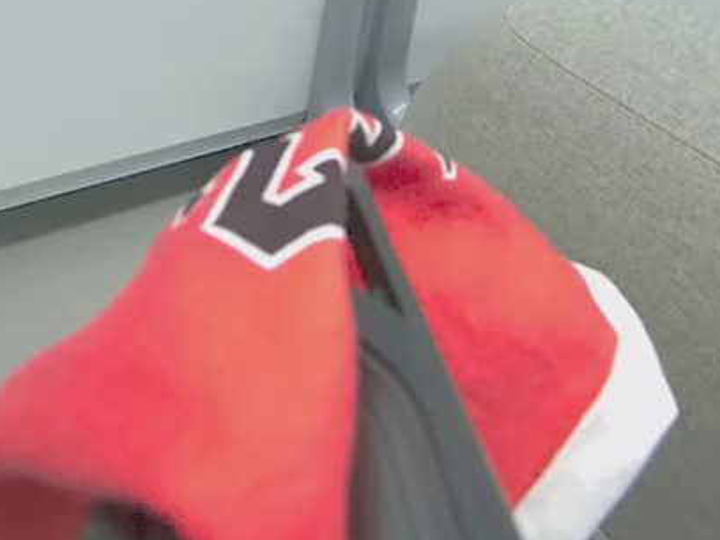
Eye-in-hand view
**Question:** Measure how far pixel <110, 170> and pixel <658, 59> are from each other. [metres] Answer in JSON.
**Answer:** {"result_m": 0.472}

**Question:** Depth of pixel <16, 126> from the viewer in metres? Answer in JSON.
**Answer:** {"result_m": 0.658}

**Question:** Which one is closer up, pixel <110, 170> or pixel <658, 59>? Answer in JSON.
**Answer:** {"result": "pixel <658, 59>"}

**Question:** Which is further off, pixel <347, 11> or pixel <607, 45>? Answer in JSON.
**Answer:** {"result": "pixel <347, 11>"}

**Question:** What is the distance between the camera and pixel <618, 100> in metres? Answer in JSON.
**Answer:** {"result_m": 0.466}

